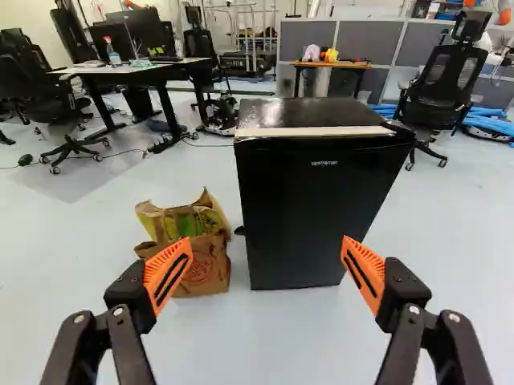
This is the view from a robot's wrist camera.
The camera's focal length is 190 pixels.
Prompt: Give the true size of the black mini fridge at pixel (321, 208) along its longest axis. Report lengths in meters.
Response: 0.862m.

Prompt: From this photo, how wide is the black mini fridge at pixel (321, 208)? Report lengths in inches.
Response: About 17.7in, judging by the image.

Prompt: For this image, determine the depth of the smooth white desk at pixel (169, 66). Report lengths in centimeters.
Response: The depth is 165.7cm.

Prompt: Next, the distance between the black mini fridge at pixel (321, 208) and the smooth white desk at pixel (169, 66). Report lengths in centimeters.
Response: About 188.4cm apart.

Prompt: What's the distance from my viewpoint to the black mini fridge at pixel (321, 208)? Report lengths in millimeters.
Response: 616mm or so.

